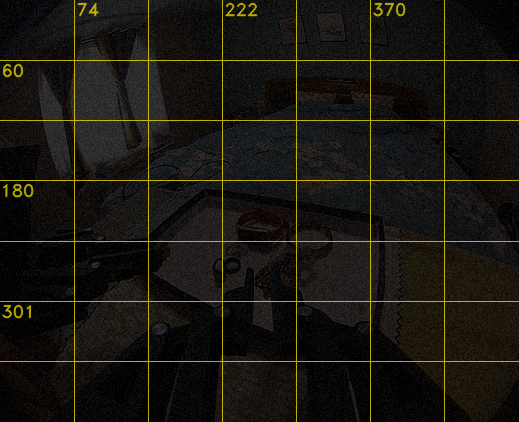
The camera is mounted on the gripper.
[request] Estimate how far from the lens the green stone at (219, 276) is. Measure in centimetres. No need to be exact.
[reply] 22 cm
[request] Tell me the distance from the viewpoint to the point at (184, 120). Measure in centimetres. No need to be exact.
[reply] 224 cm
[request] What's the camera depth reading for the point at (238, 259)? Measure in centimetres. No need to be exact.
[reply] 24 cm
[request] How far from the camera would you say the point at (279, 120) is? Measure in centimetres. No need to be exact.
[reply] 144 cm
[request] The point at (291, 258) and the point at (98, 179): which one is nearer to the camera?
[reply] the point at (291, 258)
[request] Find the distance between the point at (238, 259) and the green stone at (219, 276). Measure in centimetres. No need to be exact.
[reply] 3 cm
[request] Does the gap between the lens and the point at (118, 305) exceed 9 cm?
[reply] yes
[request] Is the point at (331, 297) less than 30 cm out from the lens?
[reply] yes
